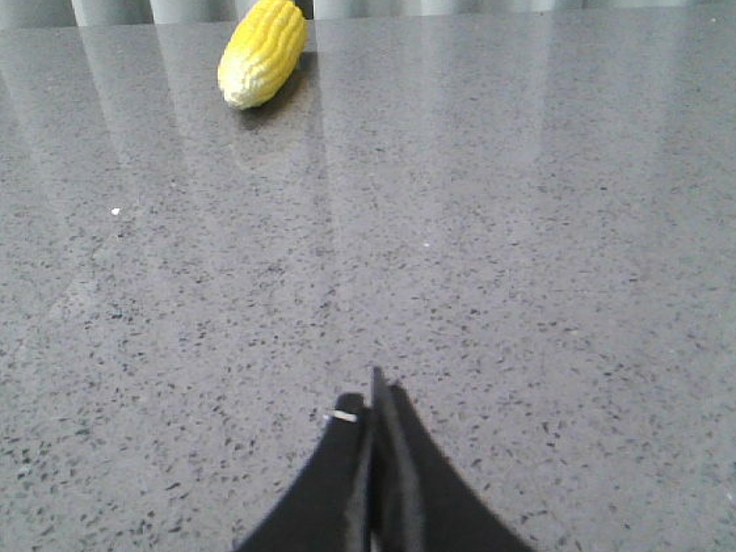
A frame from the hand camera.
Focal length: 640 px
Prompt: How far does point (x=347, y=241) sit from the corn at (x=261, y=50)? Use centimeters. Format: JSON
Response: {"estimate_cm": 21.0}

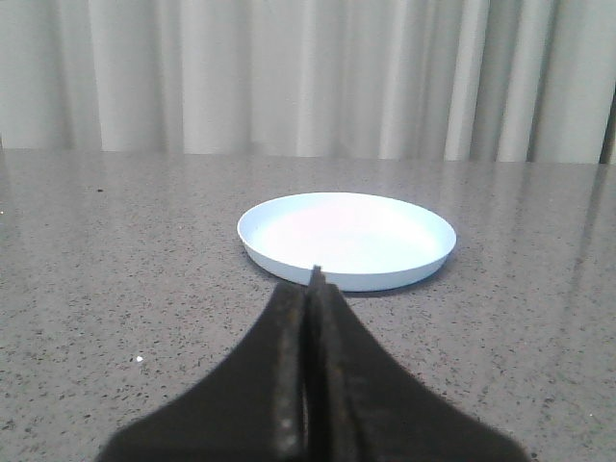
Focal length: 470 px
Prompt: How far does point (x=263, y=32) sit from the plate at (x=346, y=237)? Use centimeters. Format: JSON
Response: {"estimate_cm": 39.8}

